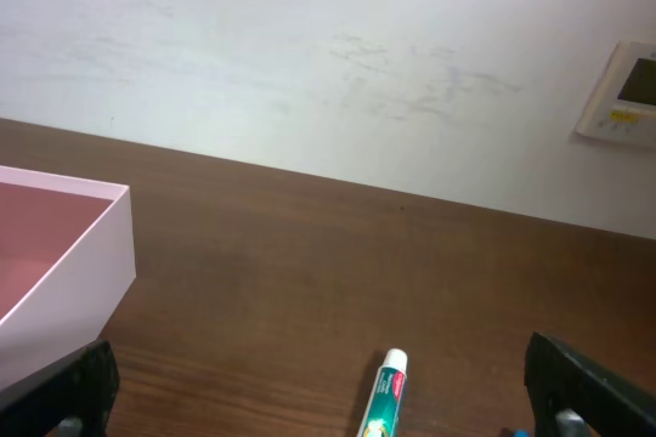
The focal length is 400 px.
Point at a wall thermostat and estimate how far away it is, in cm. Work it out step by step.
Location: (640, 94)
Endpoints: (632, 142), (648, 45)
Size in the image = √((648 − 632)² + (142 − 45)²) = 98 px
Physical size ≈ 12.9 cm
Distance = focal length × physical size ÷ size in the image = 400 × 12.9 ÷ 98 = 52.7 cm
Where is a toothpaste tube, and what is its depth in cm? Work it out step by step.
Location: (383, 395)
Endpoints: (371, 391), (402, 396)
Size in the image = √((402 − 371)² + (396 − 391)²) = 31 px
Physical size ≈ 2.2 cm
Distance = focal length × physical size ÷ size in the image = 400 × 2.2 ÷ 31 = 28.4 cm
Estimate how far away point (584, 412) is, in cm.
6.8
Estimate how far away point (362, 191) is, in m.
0.611
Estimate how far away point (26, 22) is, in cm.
56.3
